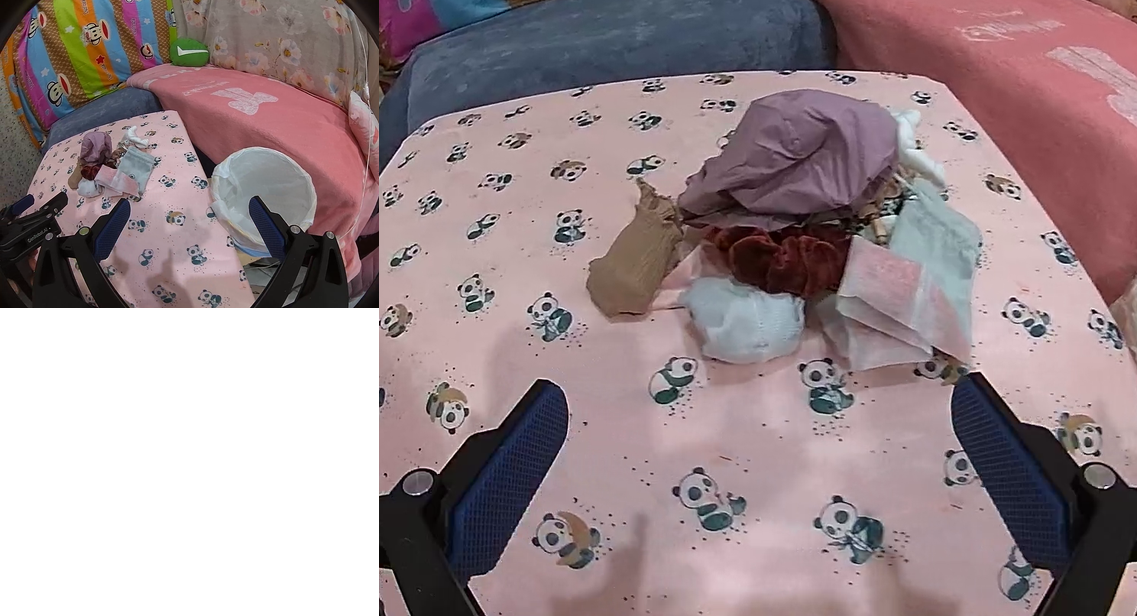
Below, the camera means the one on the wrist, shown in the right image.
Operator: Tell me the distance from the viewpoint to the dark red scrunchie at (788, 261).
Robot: 22.9 cm
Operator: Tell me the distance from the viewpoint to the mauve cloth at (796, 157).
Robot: 22.4 cm
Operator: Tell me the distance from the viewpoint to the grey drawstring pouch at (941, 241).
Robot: 28.0 cm
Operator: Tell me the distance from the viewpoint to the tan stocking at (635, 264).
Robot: 27.4 cm
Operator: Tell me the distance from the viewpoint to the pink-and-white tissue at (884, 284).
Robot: 22.1 cm
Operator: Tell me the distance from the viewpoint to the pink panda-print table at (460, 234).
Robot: 32.7 cm
